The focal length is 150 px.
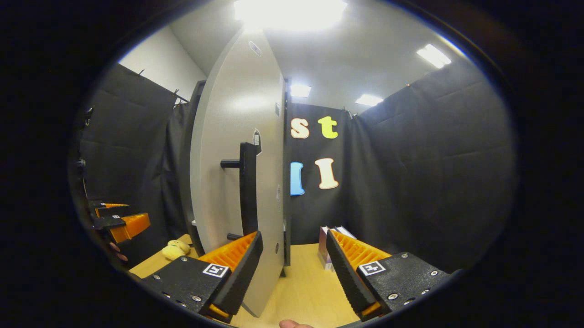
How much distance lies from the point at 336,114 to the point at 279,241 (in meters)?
1.534

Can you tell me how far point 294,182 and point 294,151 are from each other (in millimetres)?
307

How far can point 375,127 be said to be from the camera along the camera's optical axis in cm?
104.1

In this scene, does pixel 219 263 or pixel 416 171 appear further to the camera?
pixel 416 171

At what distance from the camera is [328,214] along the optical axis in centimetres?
104.6

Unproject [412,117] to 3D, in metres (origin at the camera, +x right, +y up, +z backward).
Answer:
(0.798, 0.375, -0.673)

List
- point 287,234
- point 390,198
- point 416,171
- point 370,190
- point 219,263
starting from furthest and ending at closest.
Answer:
point 370,190 → point 390,198 → point 416,171 → point 287,234 → point 219,263

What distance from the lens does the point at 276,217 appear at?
0.357 metres

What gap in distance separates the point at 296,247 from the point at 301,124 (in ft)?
3.840

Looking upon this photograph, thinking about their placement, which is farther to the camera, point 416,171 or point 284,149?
point 416,171

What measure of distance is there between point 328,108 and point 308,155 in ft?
2.484

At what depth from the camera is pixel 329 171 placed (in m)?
1.179

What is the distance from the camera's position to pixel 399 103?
2.538 feet

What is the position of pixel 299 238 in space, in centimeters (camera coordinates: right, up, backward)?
(4.6, -57.9, -94.4)

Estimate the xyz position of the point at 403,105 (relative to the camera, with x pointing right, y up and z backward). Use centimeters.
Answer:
(79.9, 50.4, -73.8)

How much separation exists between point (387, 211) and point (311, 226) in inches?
21.99

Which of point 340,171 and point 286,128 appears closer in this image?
point 286,128

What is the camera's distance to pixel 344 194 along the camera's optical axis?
3.677 ft

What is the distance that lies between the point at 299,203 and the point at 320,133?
754mm

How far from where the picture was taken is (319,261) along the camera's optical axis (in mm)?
600

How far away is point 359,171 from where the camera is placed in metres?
1.117

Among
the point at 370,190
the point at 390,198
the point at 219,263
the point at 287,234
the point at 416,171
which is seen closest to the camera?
the point at 219,263

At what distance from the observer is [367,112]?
1.141m
